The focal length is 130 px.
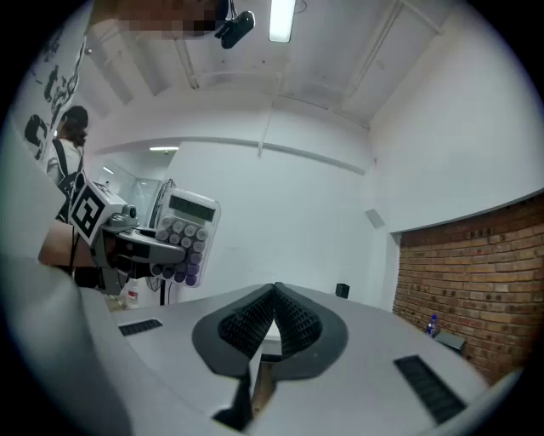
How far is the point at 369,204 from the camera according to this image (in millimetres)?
1301

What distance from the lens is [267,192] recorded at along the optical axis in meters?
1.348

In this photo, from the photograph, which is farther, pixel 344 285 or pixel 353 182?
pixel 353 182

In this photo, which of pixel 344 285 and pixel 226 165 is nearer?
pixel 344 285

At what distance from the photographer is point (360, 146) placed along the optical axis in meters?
1.512

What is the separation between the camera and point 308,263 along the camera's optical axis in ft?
3.889

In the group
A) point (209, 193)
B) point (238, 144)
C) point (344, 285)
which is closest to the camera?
point (344, 285)

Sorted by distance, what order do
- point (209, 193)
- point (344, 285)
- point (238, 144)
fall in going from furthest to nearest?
point (238, 144), point (209, 193), point (344, 285)

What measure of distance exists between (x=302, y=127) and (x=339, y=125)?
2.099ft

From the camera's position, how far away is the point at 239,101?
1.647 metres

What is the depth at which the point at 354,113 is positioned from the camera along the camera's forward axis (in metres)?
1.583

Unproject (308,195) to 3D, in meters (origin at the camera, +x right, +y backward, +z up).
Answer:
(0.381, -1.358, 0.238)

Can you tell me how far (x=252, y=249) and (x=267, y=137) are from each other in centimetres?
134.7

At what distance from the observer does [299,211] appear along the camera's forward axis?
130.9cm

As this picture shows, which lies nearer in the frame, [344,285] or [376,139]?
[344,285]

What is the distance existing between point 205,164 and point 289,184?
1.057 metres

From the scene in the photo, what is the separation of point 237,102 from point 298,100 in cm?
101.4

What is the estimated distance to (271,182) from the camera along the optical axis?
54.22 inches

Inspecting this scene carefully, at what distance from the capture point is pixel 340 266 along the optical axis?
118.6 cm

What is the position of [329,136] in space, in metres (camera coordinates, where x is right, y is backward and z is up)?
(0.773, -1.513, 1.108)

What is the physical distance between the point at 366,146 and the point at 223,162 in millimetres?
2039

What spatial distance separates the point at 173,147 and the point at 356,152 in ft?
8.824

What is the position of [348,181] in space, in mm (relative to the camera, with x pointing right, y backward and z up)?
(942, -1432, 441)
